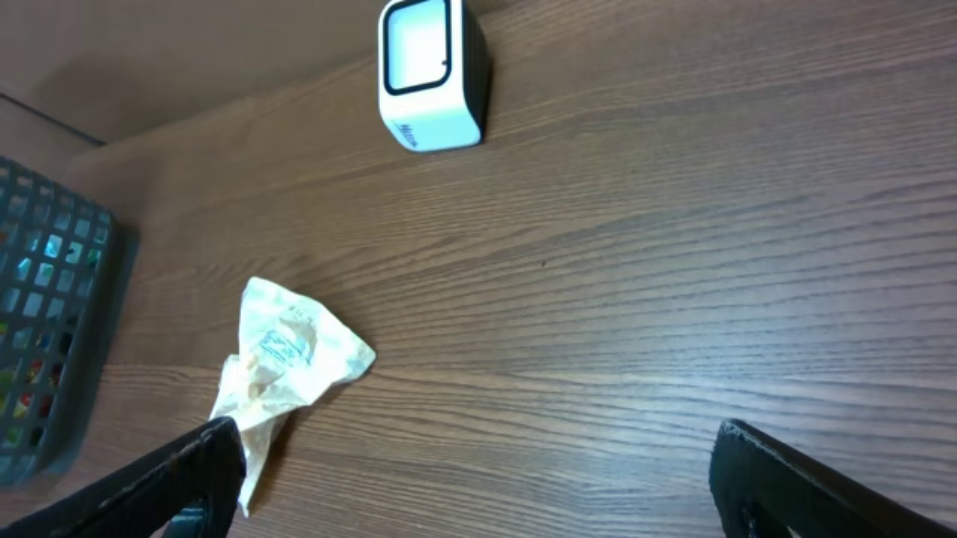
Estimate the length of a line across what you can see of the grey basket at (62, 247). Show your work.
Real size ~ 34.5 cm
Edges: (61, 186), (61, 470)
Size in the image = 470 - 186 = 284 px
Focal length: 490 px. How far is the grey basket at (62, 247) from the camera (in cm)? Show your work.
Depth = focal length * real size / size in the image = 490 * 34.5 / 284 = 59.5 cm
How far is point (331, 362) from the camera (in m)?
0.420
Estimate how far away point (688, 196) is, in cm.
35.7
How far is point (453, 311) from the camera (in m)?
0.414
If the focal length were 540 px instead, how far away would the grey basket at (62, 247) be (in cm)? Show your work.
Depth = focal length * real size / size in the image = 540 * 34.5 / 284 = 65.6 cm
